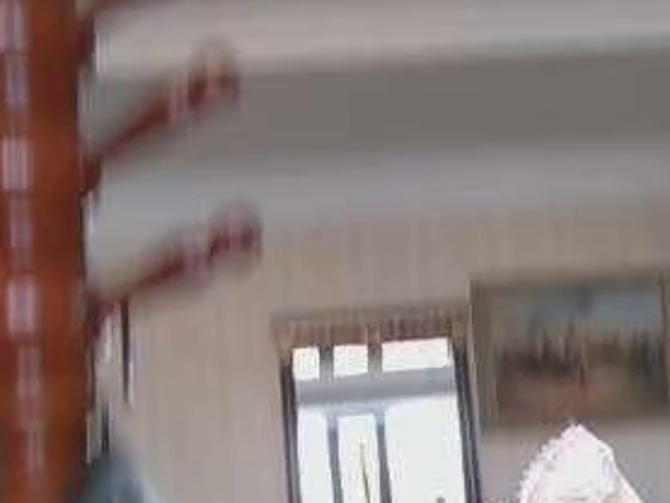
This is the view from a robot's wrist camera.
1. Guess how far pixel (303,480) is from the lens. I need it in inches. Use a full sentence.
From the viewpoint of this photo, pixel (303,480) is 138.8 in away.
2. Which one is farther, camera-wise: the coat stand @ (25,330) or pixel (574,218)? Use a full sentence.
When the coat stand @ (25,330) and pixel (574,218) are compared by camera distance, the farther is pixel (574,218).
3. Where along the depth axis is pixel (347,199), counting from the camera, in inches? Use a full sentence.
Looking through the camera, pixel (347,199) is about 150.8 in away.
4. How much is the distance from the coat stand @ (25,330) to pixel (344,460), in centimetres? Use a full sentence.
The real-world distance between the coat stand @ (25,330) and pixel (344,460) is approximately 303.4 cm.
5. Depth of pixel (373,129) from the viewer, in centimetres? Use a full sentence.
Measured from the camera, pixel (373,129) is 346.6 cm away.
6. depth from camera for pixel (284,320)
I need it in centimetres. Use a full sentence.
Looking through the camera, pixel (284,320) is about 371.1 cm away.
